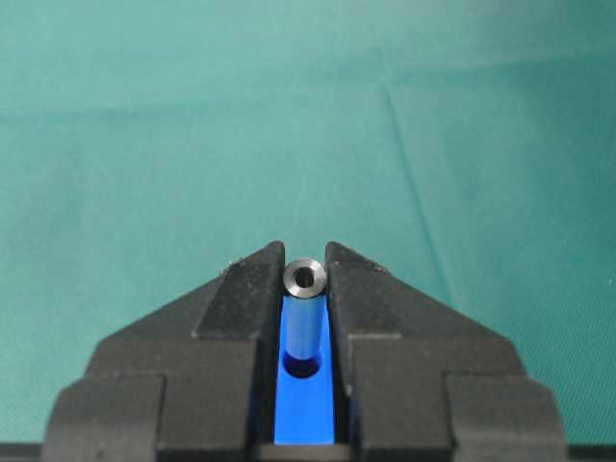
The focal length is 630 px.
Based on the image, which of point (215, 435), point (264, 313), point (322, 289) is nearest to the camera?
point (215, 435)

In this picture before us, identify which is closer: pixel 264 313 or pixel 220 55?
pixel 264 313

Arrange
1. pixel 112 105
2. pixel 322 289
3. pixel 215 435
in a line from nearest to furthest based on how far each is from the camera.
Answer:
pixel 215 435 < pixel 322 289 < pixel 112 105

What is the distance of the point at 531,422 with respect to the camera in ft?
0.26

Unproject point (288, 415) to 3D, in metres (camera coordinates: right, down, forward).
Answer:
(-0.005, 0.057, 0.205)

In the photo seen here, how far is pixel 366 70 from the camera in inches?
13.95

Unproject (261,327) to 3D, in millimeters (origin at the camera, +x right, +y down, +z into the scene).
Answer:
(-7, 14, 102)

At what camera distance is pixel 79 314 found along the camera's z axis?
0.27 metres

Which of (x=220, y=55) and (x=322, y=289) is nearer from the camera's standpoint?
(x=322, y=289)

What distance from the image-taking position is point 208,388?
82 mm

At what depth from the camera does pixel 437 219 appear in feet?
0.99

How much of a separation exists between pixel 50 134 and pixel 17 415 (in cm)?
14.8

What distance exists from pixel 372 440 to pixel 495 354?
0.02 m

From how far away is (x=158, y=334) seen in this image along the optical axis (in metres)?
0.10

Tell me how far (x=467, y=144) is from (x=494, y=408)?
0.26m

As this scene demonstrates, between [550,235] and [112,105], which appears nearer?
[550,235]

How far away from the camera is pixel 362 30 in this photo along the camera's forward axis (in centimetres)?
37.2

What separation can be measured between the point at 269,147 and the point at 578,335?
6.75 inches

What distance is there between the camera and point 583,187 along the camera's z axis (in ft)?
1.03

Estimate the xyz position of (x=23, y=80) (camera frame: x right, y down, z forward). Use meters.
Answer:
(-0.155, -0.089, 0.346)

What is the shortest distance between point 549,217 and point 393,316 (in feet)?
0.74

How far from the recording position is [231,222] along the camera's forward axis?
11.74 inches

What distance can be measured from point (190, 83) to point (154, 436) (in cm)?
29.5
